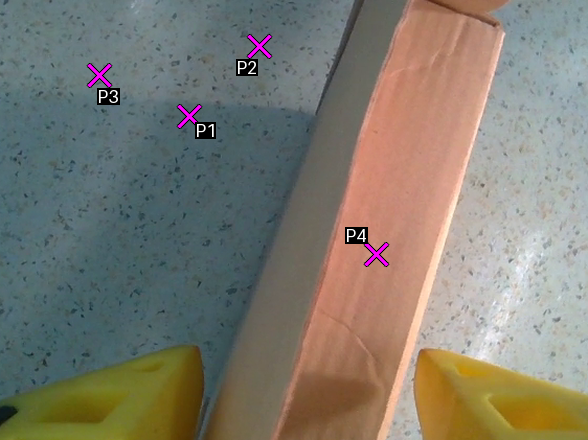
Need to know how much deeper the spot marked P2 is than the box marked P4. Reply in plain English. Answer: Just about 5.0 in.
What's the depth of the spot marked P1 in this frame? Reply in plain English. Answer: That's 8.3 in.
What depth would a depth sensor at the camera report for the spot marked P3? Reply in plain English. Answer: That's 8.5 in.
